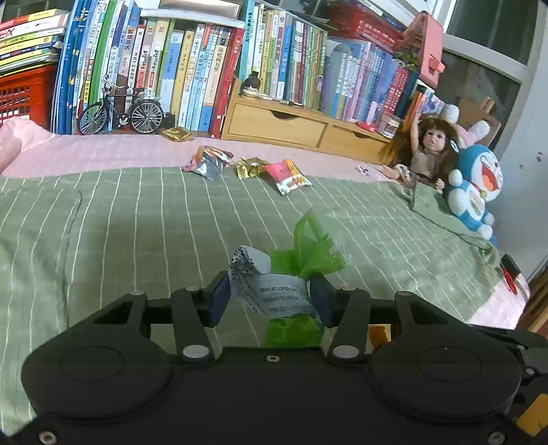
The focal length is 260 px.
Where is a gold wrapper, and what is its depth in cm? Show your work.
Location: (250, 168)
Edge pixels: (234, 170), (266, 165)
Apparent size = √((266 - 234)² + (170 - 165)²) = 32 px
Physical size ≈ 5.2 cm
Depth = focal length × physical size / apparent size = 260 × 5.2 / 32 = 42.2 cm
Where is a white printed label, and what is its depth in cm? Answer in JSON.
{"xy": [274, 291], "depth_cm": 13.0}
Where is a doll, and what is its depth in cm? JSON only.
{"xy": [428, 151], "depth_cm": 59.3}
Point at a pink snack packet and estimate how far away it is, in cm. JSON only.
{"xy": [289, 176], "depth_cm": 38.9}
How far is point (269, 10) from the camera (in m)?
0.429
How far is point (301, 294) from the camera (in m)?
0.129
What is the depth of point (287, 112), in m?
0.534
